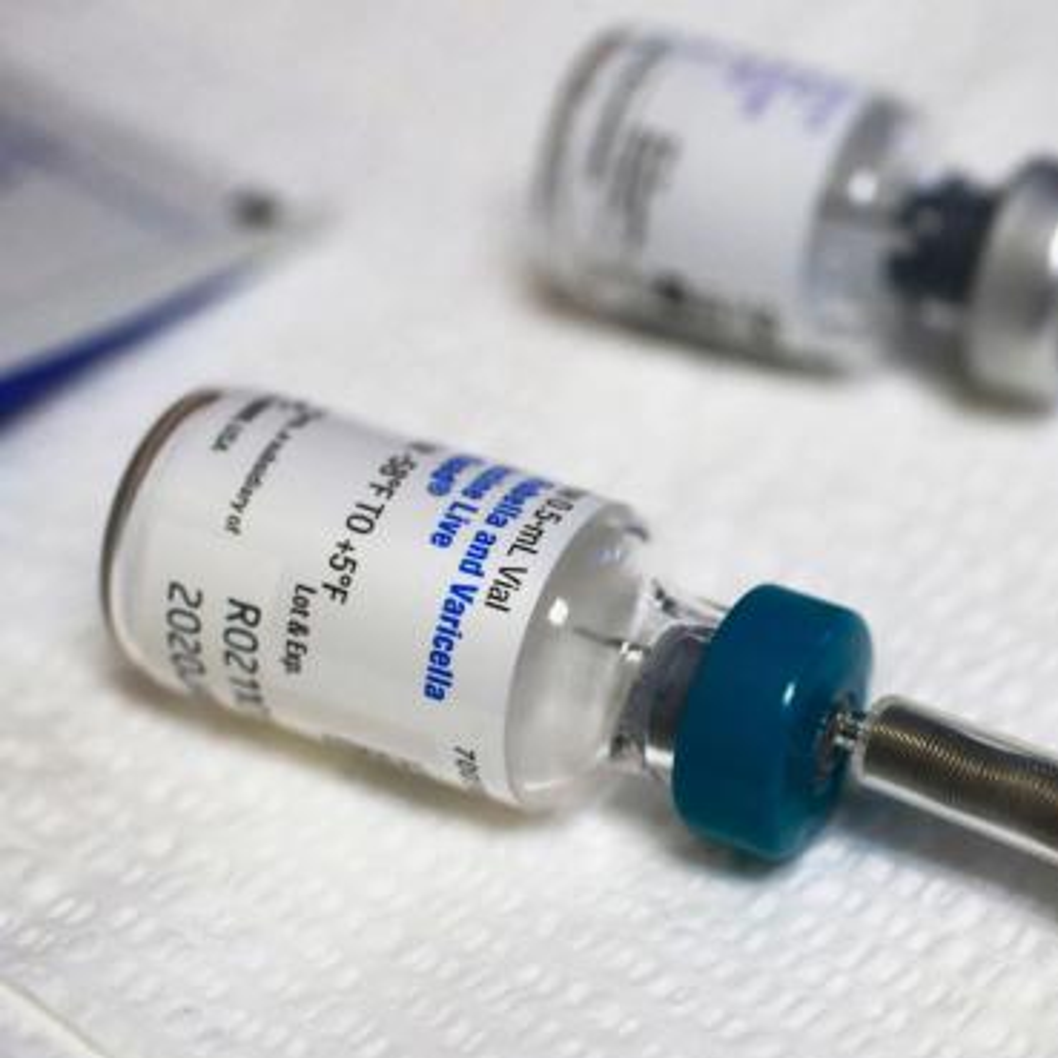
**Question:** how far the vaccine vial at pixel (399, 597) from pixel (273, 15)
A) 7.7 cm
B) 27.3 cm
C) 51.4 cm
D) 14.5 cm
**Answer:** A

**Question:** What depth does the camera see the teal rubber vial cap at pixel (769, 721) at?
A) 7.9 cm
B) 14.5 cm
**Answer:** B

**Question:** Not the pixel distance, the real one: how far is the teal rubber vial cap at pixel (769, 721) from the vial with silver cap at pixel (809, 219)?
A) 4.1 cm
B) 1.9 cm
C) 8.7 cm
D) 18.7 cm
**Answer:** A

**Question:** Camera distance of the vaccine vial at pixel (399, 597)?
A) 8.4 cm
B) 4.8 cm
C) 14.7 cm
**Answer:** C

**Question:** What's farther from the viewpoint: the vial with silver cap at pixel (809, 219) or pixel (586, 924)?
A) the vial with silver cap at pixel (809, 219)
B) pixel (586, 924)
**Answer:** A

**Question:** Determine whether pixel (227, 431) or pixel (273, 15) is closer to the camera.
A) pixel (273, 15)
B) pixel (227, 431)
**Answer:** B

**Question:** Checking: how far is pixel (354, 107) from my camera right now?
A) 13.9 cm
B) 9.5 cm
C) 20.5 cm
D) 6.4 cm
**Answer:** C

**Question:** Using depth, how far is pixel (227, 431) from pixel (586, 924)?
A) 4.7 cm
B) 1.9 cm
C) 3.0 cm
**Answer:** C

